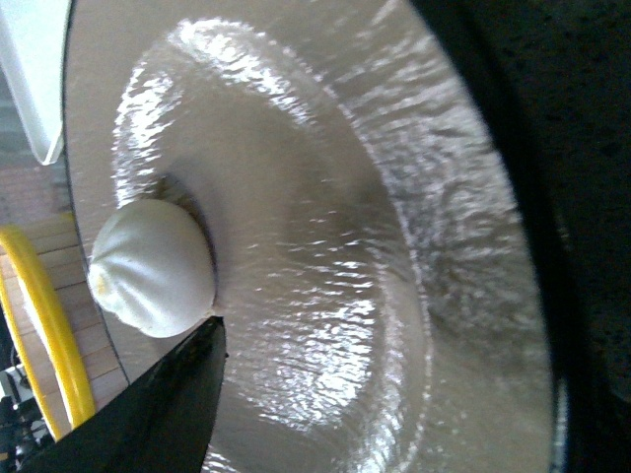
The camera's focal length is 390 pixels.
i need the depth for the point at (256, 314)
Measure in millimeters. 143
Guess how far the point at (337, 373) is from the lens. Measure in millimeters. 116
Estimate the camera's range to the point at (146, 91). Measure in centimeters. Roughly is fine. 14
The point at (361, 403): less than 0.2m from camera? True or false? True.
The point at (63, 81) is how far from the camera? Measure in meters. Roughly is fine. 0.15
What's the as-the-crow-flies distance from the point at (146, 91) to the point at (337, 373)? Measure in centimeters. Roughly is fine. 12
